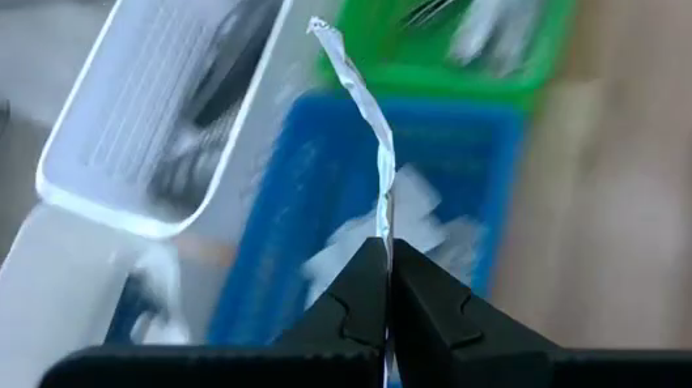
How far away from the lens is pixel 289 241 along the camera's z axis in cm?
22.5

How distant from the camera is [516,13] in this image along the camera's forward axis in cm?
22.8

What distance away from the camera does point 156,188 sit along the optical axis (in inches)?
11.52

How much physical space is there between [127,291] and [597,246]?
0.281m

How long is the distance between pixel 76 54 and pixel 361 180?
2.771 meters

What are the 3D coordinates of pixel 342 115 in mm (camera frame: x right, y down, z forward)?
(-2, -39, 213)

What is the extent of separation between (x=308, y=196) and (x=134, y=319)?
145 millimetres

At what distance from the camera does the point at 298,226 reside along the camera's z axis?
0.230 m

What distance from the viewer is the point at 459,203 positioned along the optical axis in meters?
0.220

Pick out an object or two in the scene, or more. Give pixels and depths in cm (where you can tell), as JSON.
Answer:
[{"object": "thin white packet", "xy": [373, 109]}, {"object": "blue tray", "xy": [319, 200], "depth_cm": 24.1}]

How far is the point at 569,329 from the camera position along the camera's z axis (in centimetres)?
18.3

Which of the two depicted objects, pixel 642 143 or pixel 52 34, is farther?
pixel 52 34

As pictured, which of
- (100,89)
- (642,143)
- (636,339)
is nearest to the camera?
(636,339)

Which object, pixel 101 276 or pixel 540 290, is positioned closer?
pixel 540 290

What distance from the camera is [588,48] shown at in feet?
0.726

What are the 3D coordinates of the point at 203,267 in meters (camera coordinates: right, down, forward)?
(-0.065, 0.034, 0.195)

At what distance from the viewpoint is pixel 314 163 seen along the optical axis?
233mm

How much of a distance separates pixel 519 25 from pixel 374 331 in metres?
0.216
